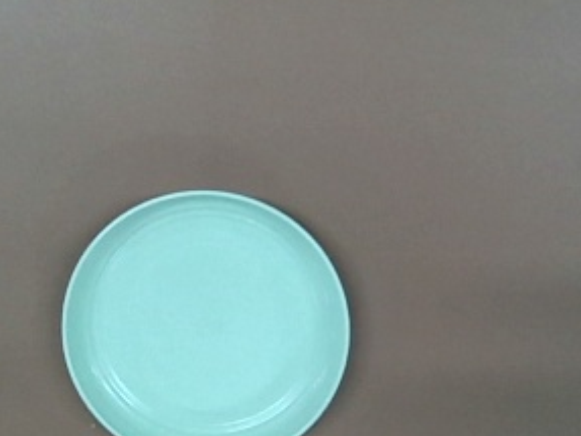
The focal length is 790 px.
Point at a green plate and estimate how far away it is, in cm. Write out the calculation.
Location: (203, 313)
Opposite edges: (63, 329), (349, 329)
Size in pixels = 349 − 63 = 286 px
Real size ≈ 19.8 cm
Distance from the camera = focal length × real size / size in pixels = 790 × 19.8 / 286 = 54.7 cm
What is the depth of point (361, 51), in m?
0.529
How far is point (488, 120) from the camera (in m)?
0.535
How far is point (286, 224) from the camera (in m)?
0.529
